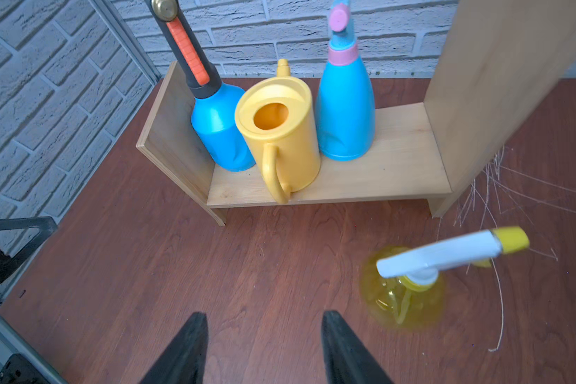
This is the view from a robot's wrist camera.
distance gripper fingertips→the blue pump sprayer at <344, 105> in cm? Answer: 25.6 centimetres
Is the fingertip distance to the yellow watering can at <274, 108> shorter than 50 centimetres? Answer: yes
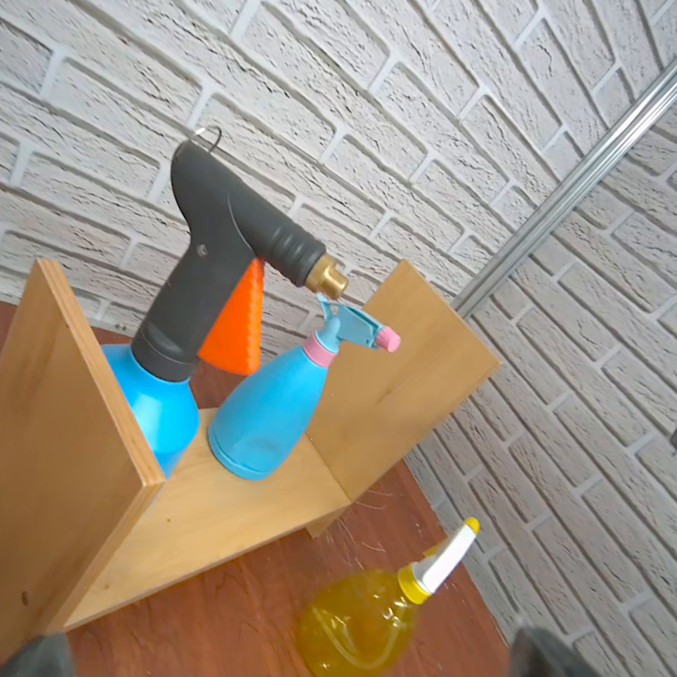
distance gripper fingertips→the yellow bottle in cm? Answer: 38.8 centimetres
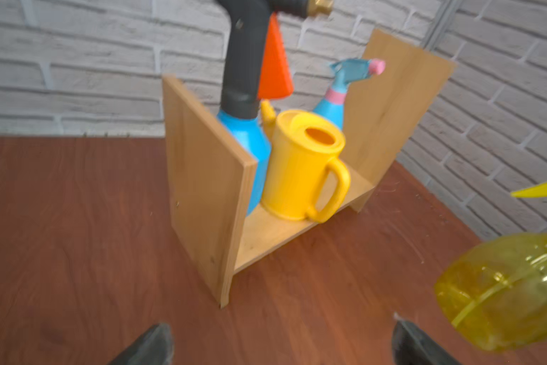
distance gripper fingertips→the blue pump sprayer at <351, 70> in cm? Answer: 32.9 centimetres
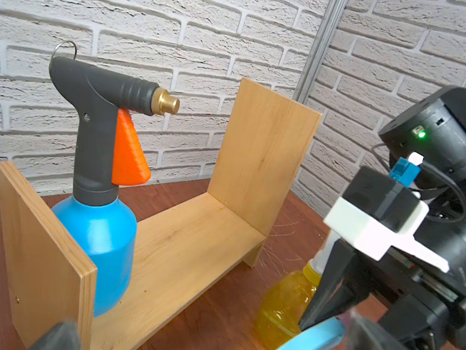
distance gripper fingertips→the pump sprayer at <103, 92> in cm? Answer: 19.5 centimetres
